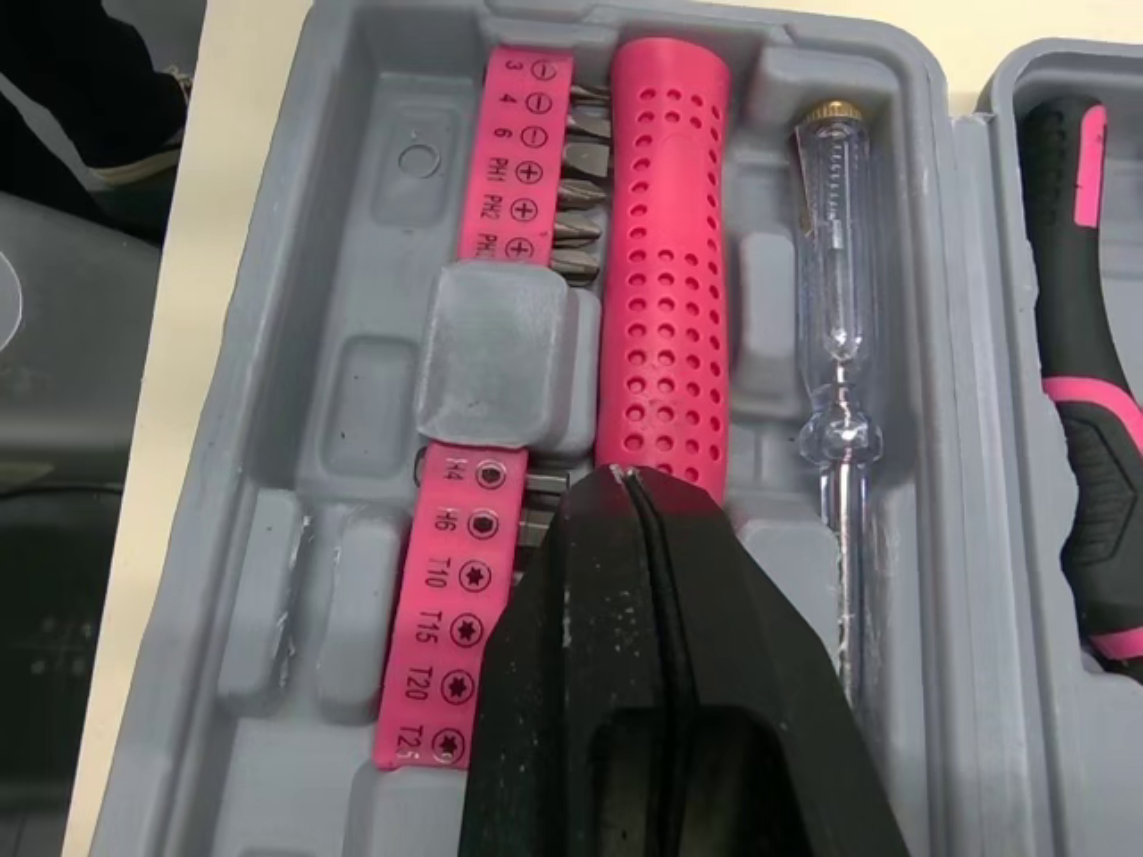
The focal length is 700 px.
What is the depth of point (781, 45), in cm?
13.1
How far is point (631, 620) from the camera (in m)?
0.062
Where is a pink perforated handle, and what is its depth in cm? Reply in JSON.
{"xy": [667, 268], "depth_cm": 11.7}
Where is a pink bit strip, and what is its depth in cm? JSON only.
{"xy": [461, 591], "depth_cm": 10.5}
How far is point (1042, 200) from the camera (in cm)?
12.7
